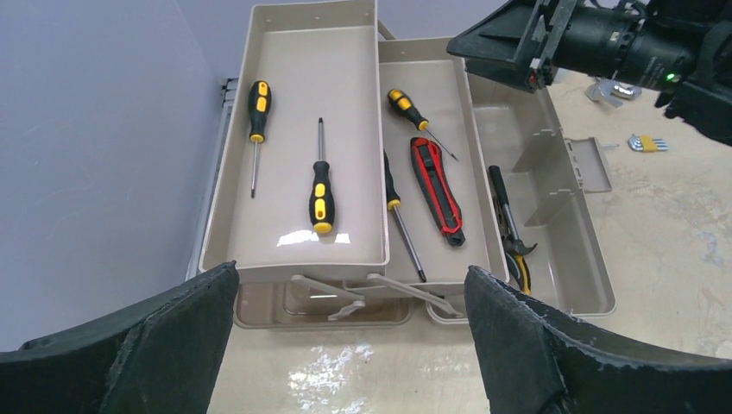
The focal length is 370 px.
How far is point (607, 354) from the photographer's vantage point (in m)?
0.066

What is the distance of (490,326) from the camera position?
11.6 cm

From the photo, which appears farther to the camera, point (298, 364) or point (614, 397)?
point (298, 364)

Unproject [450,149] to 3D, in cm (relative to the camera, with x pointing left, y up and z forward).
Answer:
(-10.4, 8.1, 49.5)

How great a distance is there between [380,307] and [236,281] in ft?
1.338

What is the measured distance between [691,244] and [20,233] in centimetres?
83.7

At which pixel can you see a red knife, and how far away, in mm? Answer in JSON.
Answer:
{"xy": [438, 185], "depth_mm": 454}

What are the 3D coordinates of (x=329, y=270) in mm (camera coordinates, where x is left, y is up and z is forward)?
(38, -53, 329)

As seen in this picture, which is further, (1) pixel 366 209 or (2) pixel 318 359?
(2) pixel 318 359

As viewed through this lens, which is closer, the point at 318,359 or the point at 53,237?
the point at 53,237

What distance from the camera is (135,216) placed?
0.503 meters

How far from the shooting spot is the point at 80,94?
1.391 feet

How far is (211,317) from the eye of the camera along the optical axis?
0.391 ft

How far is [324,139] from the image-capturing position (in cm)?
43.3

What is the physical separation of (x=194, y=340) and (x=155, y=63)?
600 millimetres

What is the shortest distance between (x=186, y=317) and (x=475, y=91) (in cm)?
66.1

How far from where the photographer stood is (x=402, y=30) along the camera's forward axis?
2.278 ft

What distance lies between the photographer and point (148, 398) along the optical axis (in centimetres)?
8.5
